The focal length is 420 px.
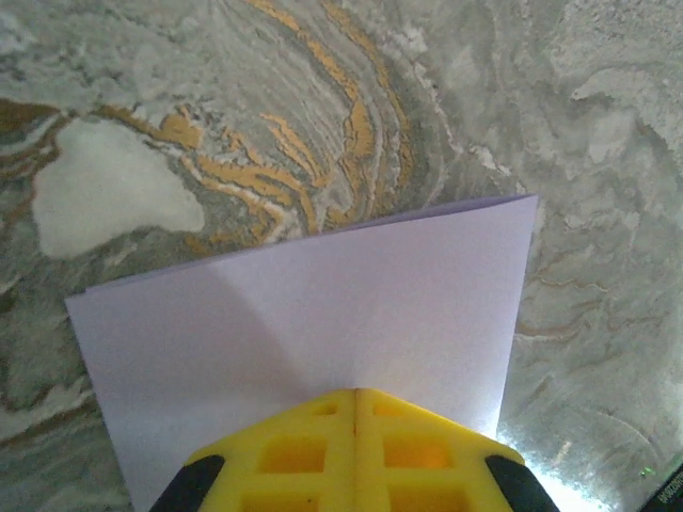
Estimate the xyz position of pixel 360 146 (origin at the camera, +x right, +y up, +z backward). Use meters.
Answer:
(0.002, 0.020, -0.078)

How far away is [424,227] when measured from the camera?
88mm

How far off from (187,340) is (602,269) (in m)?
0.146

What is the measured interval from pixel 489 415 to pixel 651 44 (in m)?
0.122

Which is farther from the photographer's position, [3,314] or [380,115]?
[380,115]

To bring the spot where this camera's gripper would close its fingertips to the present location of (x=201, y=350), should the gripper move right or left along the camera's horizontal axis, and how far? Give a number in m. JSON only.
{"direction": "left", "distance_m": 0.025}

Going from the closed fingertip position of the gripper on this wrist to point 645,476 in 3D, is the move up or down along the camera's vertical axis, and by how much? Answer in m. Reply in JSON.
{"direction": "down", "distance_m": 0.121}

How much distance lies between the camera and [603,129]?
12.2 centimetres

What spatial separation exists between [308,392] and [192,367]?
2.5 cm

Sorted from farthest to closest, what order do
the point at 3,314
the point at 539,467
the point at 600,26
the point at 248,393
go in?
1. the point at 539,467
2. the point at 600,26
3. the point at 248,393
4. the point at 3,314

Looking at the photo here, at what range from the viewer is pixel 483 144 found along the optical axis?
0.096 metres

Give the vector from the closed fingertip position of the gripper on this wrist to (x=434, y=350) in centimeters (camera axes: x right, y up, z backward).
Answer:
(2.0, 1.2, -1.0)

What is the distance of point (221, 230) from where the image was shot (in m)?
0.068

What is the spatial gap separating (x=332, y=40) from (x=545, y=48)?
0.058 m

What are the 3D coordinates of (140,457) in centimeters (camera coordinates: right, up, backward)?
(-3.5, -3.4, -7.0)

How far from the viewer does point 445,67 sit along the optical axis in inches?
3.26

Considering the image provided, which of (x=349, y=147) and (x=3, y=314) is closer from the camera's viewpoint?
(x=3, y=314)

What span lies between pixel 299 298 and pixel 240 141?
29 mm

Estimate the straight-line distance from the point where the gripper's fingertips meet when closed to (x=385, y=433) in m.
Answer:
0.023

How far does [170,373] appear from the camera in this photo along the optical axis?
6.7cm

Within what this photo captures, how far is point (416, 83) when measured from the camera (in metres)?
0.080

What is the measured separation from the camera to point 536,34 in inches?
3.70

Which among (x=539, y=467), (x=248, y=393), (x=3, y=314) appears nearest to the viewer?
(x=3, y=314)

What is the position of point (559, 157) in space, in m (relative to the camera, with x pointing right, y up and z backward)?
(0.058, 0.027, -0.114)

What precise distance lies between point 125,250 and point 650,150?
16.3 centimetres

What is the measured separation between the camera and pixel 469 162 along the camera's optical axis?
0.311ft

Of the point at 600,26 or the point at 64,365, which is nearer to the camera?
the point at 64,365
